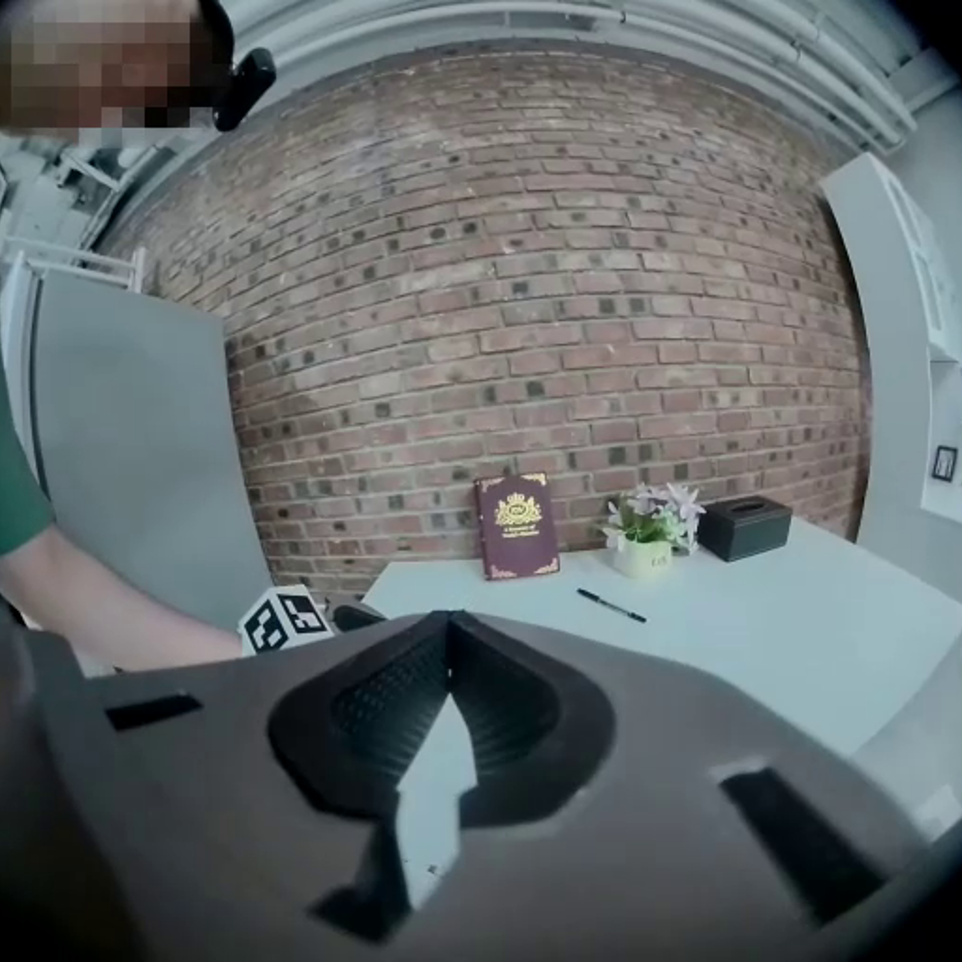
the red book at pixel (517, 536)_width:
15.8 cm
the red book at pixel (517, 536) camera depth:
58.5 cm
